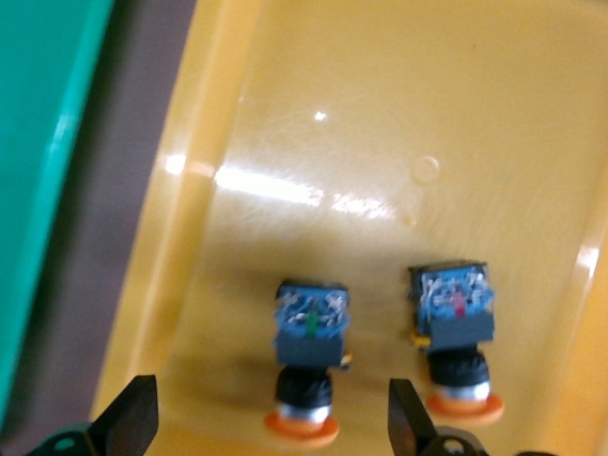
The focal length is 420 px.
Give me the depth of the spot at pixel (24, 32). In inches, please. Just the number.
8.6

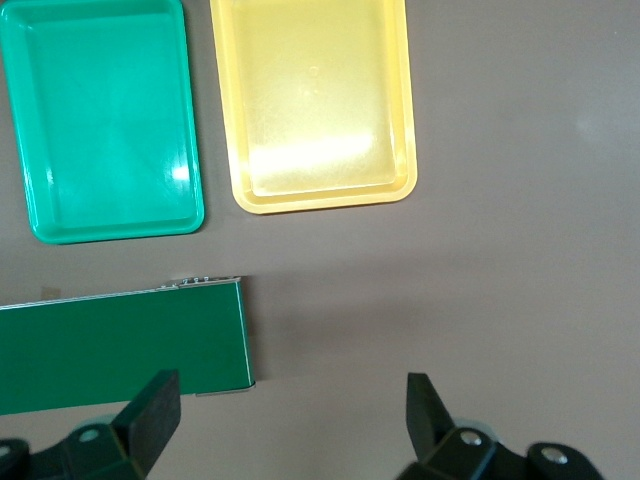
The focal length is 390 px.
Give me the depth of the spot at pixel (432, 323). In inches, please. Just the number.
23.7

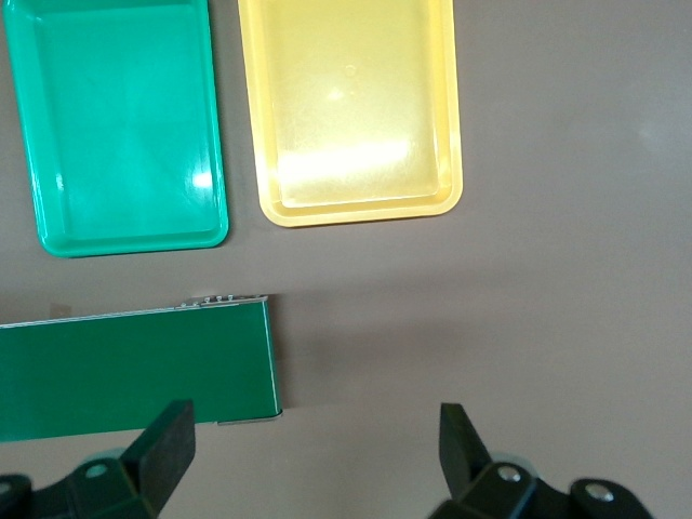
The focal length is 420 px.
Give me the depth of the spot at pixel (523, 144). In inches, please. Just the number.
22.2

